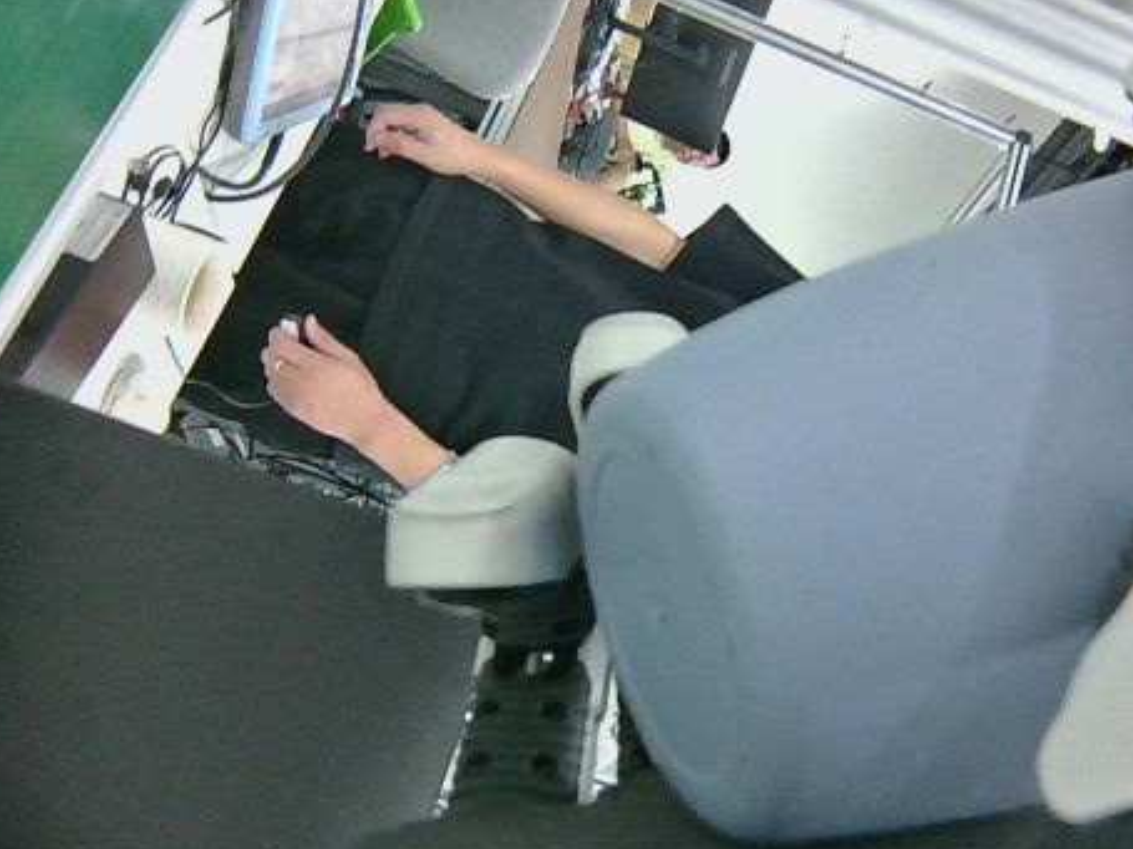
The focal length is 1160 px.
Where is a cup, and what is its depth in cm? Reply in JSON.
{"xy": [917, 588], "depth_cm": 9.8}
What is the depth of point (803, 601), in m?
0.097
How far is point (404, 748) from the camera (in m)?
0.557
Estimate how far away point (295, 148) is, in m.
1.207
